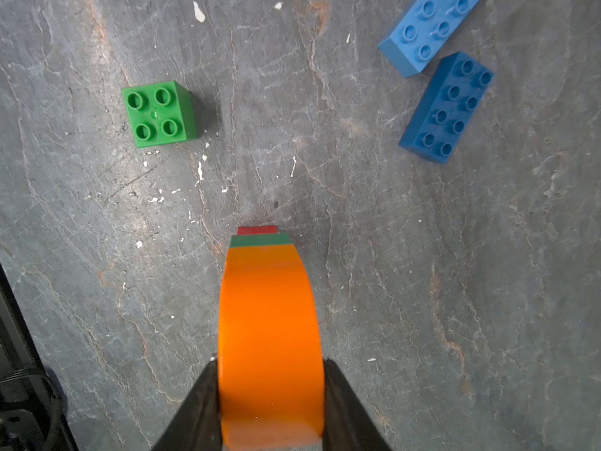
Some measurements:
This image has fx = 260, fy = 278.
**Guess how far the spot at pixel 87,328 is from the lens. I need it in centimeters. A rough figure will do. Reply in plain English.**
The spot at pixel 87,328 appears at a camera distance of 22cm.

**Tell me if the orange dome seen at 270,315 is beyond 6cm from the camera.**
Yes.

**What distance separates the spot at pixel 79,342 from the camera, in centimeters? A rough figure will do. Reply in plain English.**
Looking through the camera, the spot at pixel 79,342 is about 22cm away.

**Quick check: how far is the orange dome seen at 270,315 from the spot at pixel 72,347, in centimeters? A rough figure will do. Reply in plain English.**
Taking depth into account, the orange dome seen at 270,315 and the spot at pixel 72,347 are 26cm apart.

